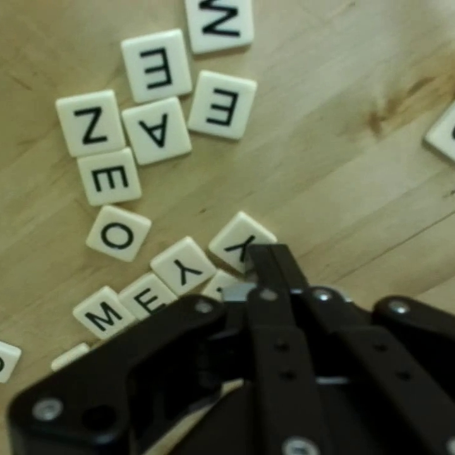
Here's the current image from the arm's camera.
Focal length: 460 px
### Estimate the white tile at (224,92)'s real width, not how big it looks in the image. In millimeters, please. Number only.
18

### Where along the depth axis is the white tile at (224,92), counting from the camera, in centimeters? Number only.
14.4

